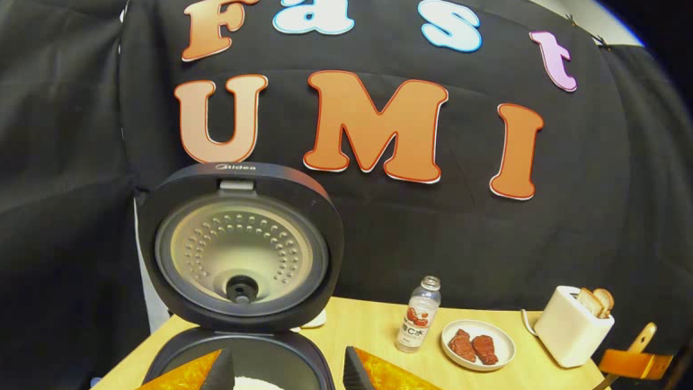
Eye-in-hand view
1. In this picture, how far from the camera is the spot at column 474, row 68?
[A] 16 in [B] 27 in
[B]
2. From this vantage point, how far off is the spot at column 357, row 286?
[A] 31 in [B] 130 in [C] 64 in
[A]
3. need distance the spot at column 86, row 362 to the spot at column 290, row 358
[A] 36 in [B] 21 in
[A]
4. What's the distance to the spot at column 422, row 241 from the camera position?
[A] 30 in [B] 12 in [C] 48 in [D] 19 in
[A]
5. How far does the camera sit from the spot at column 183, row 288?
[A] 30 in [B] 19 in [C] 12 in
[C]
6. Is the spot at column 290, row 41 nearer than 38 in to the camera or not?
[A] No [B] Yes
[B]
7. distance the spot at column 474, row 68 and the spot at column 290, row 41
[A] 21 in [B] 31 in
[A]
